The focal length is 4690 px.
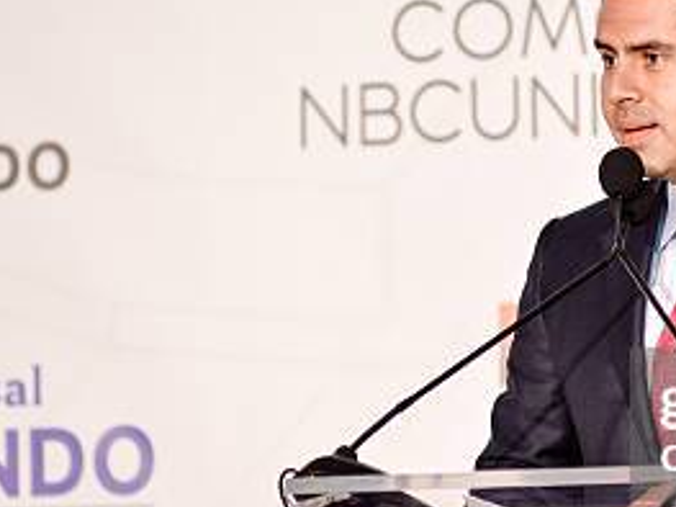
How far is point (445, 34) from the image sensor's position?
9818 mm

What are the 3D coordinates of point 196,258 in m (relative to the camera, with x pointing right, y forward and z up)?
(-0.30, 9.89, -0.01)

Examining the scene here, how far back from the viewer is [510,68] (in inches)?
385

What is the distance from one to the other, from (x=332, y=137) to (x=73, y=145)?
0.60 m

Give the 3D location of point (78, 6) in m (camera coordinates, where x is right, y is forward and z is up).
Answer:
(-0.56, 10.12, 0.53)

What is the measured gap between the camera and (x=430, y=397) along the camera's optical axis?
9.66 metres

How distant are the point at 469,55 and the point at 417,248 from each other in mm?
424

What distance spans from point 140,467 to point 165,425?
106mm

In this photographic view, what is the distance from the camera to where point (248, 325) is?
32.3ft

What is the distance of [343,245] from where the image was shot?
9786 millimetres

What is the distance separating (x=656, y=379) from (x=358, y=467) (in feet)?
8.29

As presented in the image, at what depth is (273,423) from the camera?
9.76 metres

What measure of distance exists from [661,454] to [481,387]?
76 cm

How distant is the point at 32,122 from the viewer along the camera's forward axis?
1010cm

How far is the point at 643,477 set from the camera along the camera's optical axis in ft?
20.5

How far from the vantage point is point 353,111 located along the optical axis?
9.84 meters

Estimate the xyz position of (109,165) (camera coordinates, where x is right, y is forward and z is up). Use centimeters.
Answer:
(-49, 1003, 19)

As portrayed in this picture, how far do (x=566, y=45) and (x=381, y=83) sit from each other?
408mm
